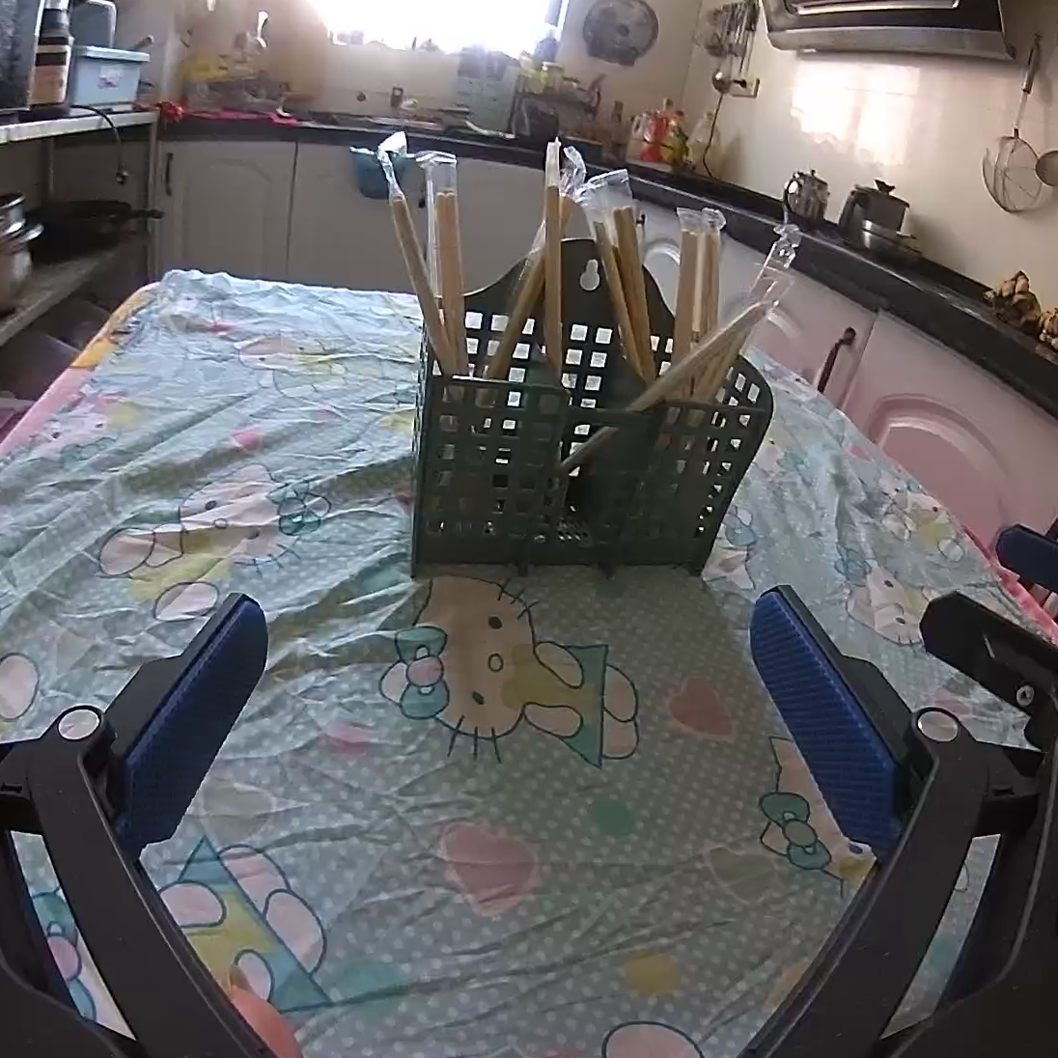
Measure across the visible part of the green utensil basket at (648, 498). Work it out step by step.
Real size ≈ 16.5 cm
Edges: (590, 564), (598, 261)
Apparent size = sqrt((598 - 590)^2 + (564 - 261)^2) = 303 px
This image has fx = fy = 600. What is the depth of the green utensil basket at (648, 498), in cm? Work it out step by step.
Distance = focal length * real size / apparent size = 600 * 16.5 / 303 = 32.7 cm
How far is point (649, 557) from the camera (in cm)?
32.8
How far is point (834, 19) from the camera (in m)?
1.094
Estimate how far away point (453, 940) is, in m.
0.140
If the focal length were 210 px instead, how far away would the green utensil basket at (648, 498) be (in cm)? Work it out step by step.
Distance = focal length * real size / apparent size = 210 * 16.5 / 303 = 11.4 cm
